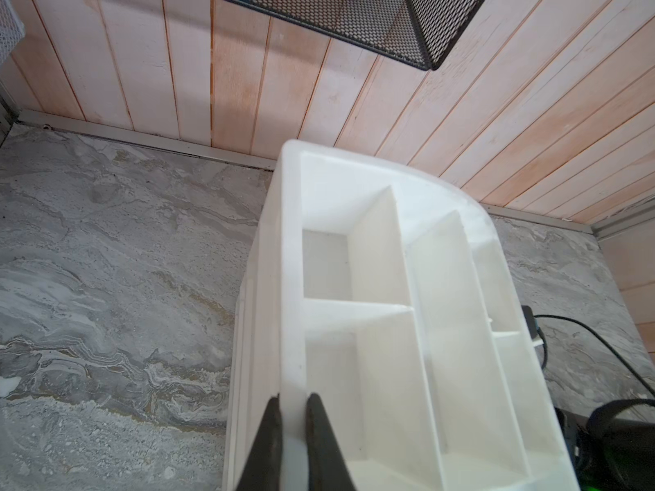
Work out how far the point at [139, 277] is from the camera's viewpoint. (in centimeters) Leave out the unit. 30.8
Can you estimate how far the point at [226, 53] is from the point at [319, 58]? (in centimeters) Leave out the unit. 11.5
Estimate how far from the lens the point at [454, 266] is. (in centimeters) Leave out the unit. 19.5
Which is farther away in this picture, the point at [226, 53] or the point at [538, 108]? point at [538, 108]
What's the camera's distance to the point at [30, 291]? (in centimeters) Leave out the unit. 26.2
